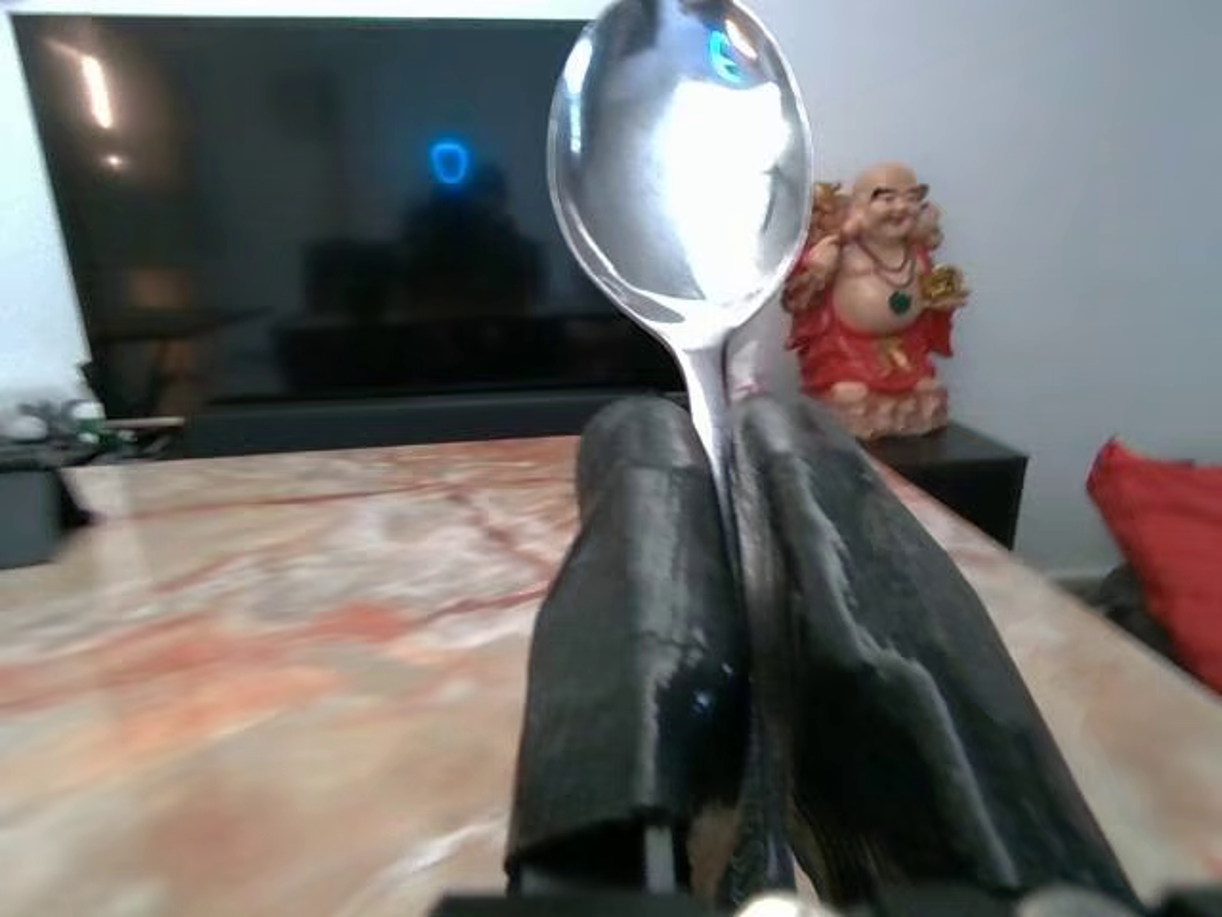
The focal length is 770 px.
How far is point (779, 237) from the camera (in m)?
0.111
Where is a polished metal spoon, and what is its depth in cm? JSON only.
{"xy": [680, 161], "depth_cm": 10.9}
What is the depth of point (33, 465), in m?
0.555
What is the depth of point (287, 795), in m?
0.321
